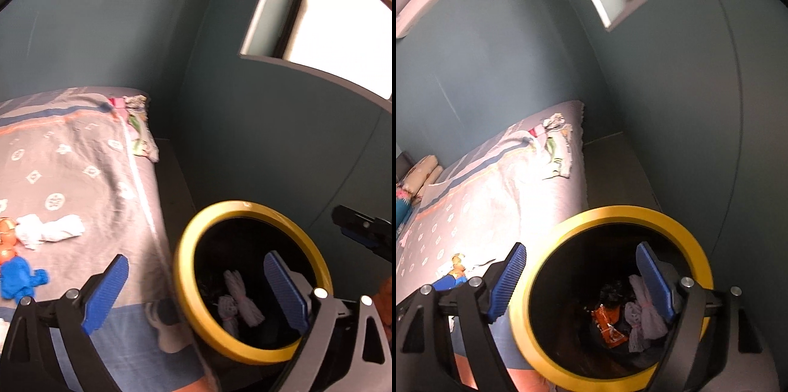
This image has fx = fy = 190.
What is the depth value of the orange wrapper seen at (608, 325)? around 32.6 cm
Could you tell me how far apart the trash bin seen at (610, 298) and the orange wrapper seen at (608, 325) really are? around 6.4 cm
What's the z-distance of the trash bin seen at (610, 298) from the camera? around 36.0 cm
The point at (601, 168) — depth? around 137.6 cm
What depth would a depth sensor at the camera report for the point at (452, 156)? around 167.1 cm
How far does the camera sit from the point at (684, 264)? around 20.2 cm
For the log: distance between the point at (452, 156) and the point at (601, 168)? around 172.3 cm
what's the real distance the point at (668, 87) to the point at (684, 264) around 36.9 cm
